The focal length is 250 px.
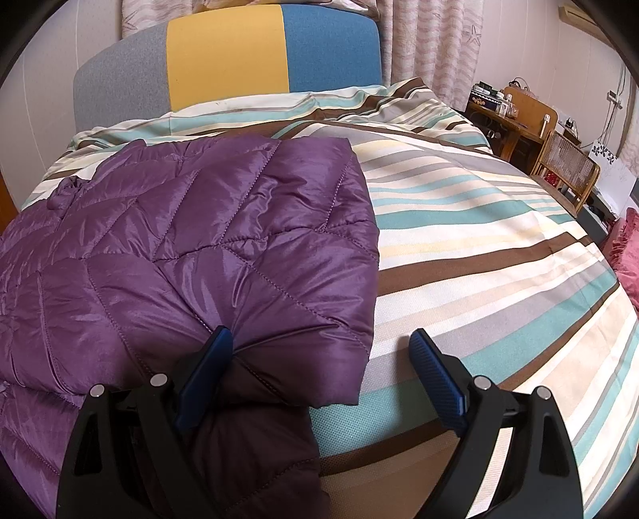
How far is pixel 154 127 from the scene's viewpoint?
0.491 m

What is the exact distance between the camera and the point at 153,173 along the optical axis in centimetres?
17.2

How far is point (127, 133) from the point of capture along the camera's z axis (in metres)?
0.464

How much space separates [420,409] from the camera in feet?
0.297

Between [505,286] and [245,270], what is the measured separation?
174mm

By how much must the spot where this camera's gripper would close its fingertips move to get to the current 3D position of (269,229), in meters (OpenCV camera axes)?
(-0.028, -0.057, 0.003)

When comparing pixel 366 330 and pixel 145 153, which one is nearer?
pixel 366 330

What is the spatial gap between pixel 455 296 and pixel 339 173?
0.108 m

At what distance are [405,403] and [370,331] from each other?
39 mm

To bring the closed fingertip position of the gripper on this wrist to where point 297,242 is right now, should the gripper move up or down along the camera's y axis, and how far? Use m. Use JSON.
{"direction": "up", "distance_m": 0.049}

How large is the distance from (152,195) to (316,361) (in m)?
0.168

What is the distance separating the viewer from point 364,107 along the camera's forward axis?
0.645m

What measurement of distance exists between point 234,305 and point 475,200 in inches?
8.57

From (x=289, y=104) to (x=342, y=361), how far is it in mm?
770

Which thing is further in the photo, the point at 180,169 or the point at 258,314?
the point at 180,169

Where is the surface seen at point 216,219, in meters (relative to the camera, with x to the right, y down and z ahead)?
(-0.060, -0.029, 0.135)

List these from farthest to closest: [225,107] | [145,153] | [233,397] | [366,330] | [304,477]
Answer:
[225,107], [145,153], [366,330], [233,397], [304,477]

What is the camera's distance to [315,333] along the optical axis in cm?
9.9

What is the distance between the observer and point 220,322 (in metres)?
0.109

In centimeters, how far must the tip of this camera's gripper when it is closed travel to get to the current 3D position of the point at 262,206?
8.1

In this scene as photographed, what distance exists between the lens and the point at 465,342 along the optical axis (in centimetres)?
11.3

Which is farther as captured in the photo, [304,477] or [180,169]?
[180,169]

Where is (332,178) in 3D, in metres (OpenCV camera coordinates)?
(0.009, -0.058, 0.151)

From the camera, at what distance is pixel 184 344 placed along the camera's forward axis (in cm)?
9.9

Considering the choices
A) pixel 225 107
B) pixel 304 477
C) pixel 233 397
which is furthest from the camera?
pixel 225 107

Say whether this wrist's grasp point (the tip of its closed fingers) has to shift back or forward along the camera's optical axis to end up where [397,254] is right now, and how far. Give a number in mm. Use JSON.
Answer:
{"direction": "forward", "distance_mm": 25}

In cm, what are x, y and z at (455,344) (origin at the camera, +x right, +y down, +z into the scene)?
(7.3, 4.1, 11.2)
